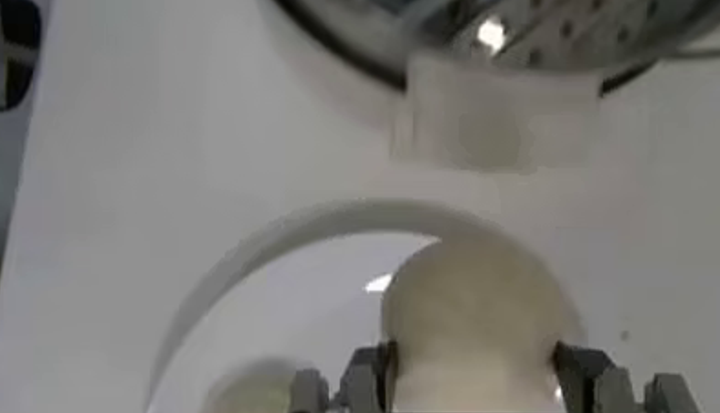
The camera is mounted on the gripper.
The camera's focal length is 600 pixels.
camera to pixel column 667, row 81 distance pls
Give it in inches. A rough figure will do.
18
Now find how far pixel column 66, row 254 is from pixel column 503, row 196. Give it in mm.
309
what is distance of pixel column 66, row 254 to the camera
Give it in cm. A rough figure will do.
43
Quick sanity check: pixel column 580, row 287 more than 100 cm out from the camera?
no
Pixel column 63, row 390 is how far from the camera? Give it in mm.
425
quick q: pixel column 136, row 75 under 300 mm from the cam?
no
